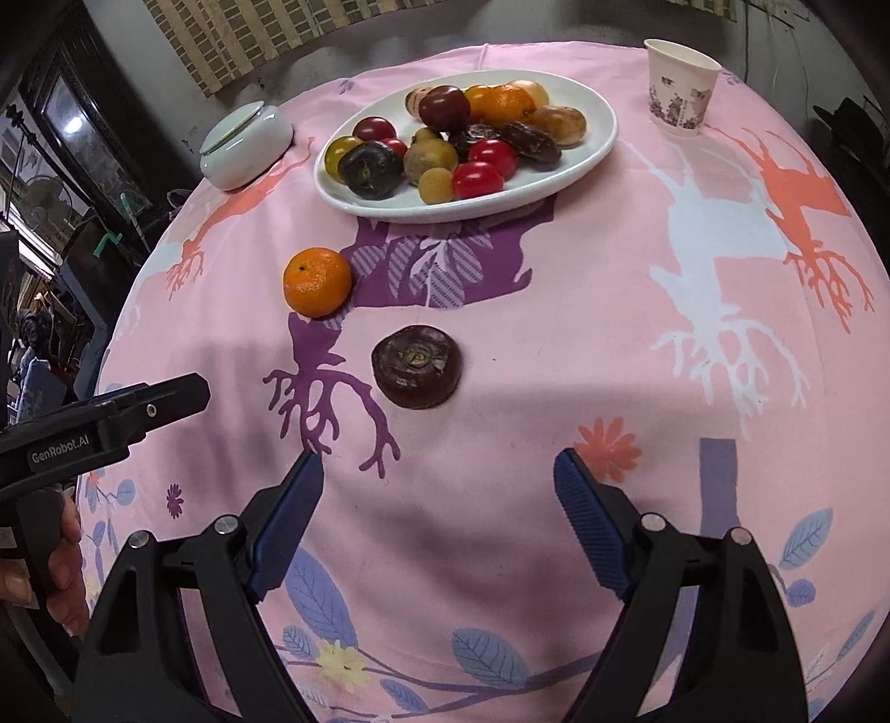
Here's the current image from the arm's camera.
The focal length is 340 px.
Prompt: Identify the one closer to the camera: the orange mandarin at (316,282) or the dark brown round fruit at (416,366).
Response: the dark brown round fruit

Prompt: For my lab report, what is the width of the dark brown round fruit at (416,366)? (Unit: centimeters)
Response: 4.3cm

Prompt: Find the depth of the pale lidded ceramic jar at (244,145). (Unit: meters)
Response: 0.304m

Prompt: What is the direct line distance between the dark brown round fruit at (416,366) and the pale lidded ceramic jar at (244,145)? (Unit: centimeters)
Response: 38.2cm

